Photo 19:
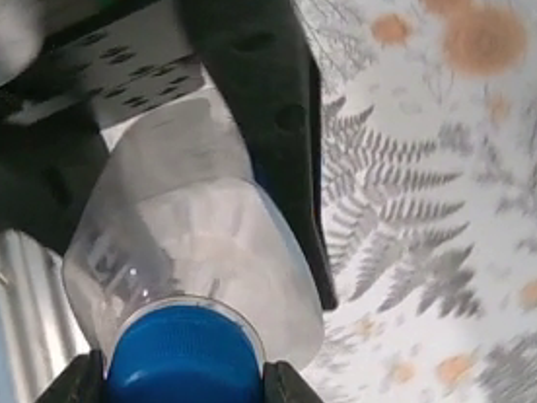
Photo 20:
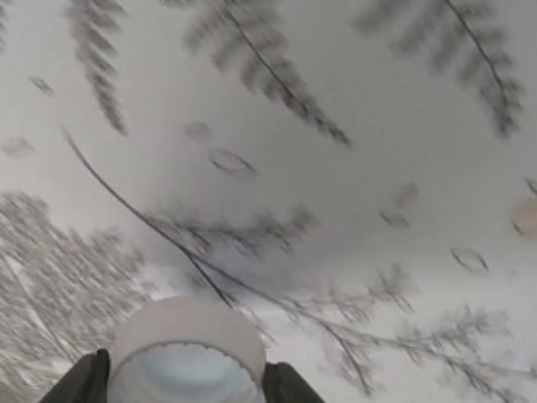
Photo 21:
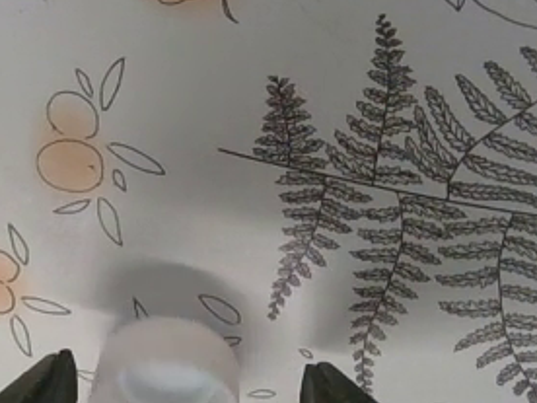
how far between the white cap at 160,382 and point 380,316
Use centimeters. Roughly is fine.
5
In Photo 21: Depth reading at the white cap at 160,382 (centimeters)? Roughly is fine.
15
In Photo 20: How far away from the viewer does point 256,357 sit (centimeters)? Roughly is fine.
14
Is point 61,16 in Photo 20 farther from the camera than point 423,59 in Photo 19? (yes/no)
no
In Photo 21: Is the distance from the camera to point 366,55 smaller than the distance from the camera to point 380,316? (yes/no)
yes
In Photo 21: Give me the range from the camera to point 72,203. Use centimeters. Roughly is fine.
14
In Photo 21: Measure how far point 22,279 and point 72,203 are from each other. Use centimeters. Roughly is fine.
2
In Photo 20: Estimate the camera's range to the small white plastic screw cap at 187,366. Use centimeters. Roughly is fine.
14
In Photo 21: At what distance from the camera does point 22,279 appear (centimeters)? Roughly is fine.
15
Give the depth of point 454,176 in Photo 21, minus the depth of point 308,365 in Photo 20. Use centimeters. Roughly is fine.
-3
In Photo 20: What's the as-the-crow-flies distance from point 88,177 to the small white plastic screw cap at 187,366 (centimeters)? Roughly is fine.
4
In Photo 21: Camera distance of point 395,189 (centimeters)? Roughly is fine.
14
